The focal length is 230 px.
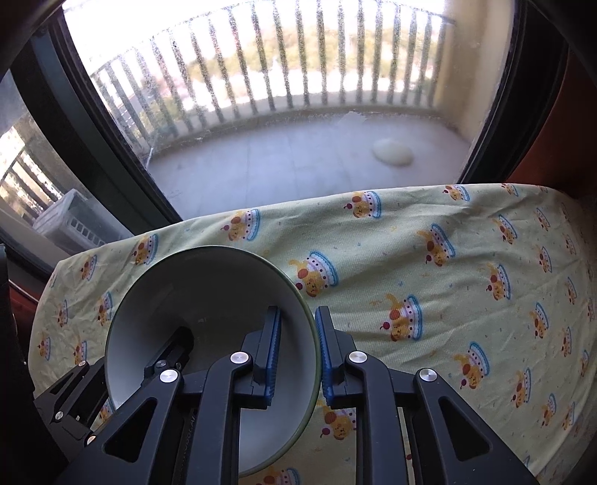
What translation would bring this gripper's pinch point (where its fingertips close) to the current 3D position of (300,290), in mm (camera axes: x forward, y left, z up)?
(50, -2, 9)

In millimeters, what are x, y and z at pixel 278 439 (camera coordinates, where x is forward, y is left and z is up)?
(81, 8, -85)

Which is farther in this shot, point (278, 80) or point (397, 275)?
point (278, 80)

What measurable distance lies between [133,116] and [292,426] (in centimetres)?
45.0

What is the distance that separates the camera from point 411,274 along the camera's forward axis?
176 mm

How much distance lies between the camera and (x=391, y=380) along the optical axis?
6.6 centimetres

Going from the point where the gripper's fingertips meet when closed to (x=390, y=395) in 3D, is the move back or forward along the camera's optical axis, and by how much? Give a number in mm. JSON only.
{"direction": "back", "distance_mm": 71}

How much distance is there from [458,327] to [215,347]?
18.8 centimetres

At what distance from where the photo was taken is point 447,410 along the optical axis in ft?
0.165

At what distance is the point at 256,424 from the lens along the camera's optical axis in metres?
0.102

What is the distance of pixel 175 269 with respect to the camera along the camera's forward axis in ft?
0.417

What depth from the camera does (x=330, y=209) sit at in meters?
0.211

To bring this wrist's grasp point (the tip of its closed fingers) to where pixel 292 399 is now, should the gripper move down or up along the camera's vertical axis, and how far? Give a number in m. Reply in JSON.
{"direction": "down", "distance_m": 0.035}

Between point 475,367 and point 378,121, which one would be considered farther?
point 378,121

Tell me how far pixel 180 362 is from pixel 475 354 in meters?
0.223

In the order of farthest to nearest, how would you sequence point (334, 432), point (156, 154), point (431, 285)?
1. point (156, 154)
2. point (431, 285)
3. point (334, 432)

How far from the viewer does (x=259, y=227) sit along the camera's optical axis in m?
0.208

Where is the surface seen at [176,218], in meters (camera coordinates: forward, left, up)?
(0.488, 0.285, 0.088)

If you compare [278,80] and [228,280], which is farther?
[278,80]

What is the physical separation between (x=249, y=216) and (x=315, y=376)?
16.4 centimetres

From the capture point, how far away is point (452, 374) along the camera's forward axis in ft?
0.440

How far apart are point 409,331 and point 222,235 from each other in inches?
7.20

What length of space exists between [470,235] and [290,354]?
0.680ft

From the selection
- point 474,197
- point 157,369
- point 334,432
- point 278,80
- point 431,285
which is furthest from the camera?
point 278,80

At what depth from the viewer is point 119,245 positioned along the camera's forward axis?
0.722ft

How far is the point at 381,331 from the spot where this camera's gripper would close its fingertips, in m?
0.072

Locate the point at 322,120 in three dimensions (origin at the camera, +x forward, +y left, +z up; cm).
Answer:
(34.8, -4.5, 23.4)
